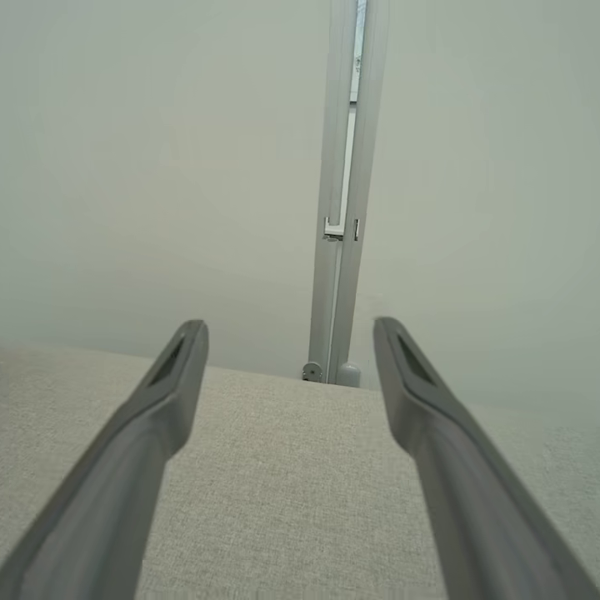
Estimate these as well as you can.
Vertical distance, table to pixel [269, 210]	15 cm
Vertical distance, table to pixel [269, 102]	31 cm
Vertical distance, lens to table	23 cm
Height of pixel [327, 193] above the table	18 cm
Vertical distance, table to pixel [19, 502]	0 cm
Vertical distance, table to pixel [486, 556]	18 cm
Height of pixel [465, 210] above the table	17 cm
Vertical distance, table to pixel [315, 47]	39 cm
